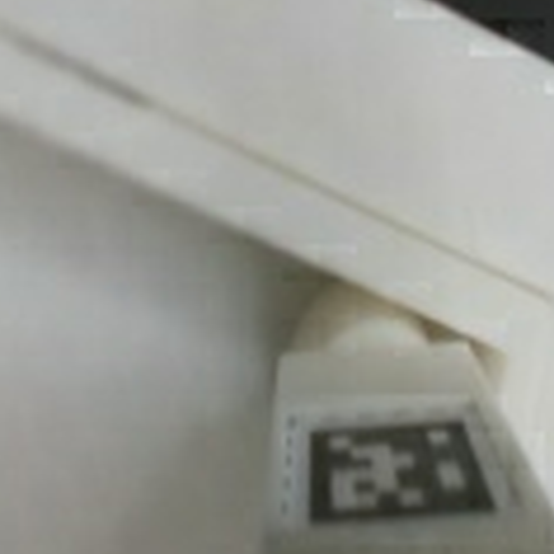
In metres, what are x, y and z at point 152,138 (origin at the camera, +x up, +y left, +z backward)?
(0.012, 0.019, -0.121)

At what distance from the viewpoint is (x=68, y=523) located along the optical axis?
0.514 feet

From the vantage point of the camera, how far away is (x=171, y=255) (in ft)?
0.49

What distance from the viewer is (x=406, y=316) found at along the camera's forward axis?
0.415 feet

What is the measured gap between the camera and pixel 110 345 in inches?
6.01

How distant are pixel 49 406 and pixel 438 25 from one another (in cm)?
8.8

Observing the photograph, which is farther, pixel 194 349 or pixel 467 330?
pixel 194 349

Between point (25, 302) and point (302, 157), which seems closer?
point (302, 157)

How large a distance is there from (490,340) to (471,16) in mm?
42

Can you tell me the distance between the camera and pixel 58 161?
0.15m

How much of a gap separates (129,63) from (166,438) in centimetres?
5.1

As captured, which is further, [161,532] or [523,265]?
[161,532]

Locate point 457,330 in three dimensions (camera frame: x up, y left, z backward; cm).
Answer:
(-0.5, -3.1, -12.3)

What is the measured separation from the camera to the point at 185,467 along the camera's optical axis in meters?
0.15

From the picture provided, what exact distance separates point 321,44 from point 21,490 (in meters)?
0.08

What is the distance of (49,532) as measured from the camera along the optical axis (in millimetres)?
157

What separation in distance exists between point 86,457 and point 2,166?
0.04m

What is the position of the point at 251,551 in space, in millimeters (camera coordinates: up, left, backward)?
(-33, 5, -157)

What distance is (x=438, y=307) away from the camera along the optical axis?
0.12 metres

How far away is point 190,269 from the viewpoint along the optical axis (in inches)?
5.93
